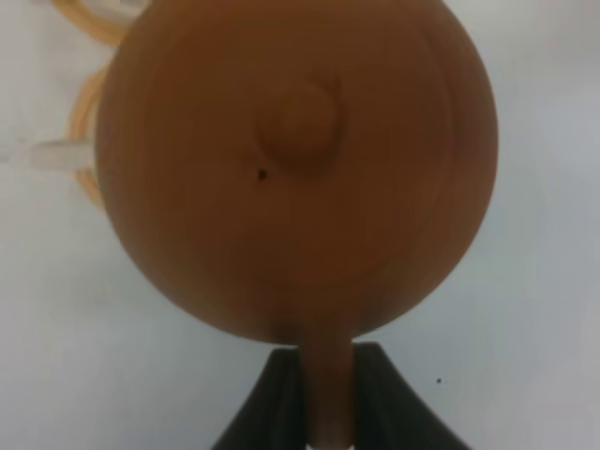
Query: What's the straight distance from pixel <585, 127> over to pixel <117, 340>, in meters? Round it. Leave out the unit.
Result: 0.30
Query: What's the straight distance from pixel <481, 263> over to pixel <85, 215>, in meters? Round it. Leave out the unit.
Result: 0.22
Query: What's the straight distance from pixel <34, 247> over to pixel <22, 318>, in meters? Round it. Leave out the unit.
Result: 0.03
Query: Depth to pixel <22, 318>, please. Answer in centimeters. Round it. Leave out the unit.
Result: 23
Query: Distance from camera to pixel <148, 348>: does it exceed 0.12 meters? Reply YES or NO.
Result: YES.
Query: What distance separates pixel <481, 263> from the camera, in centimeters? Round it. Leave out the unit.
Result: 34
